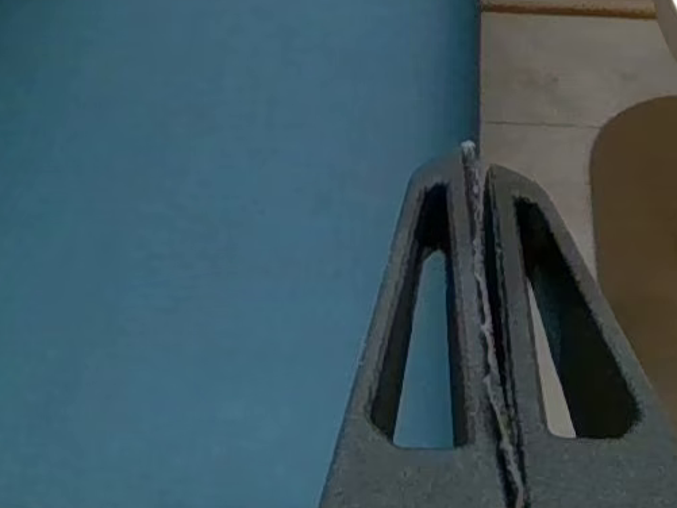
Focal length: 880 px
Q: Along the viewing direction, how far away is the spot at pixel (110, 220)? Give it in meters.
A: 0.702
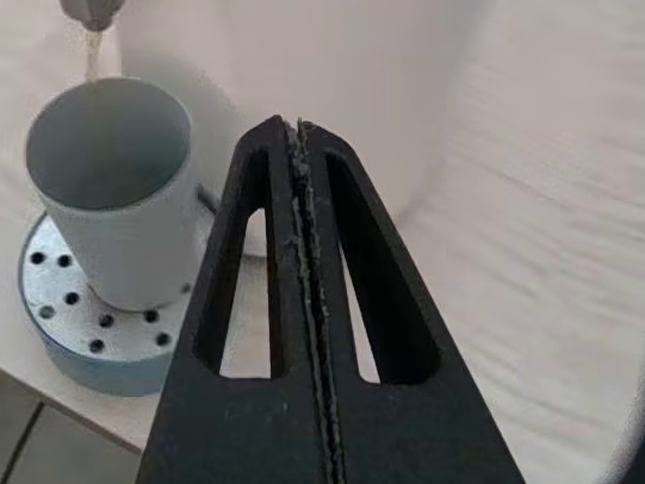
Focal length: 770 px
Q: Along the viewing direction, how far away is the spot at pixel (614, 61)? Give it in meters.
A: 0.582
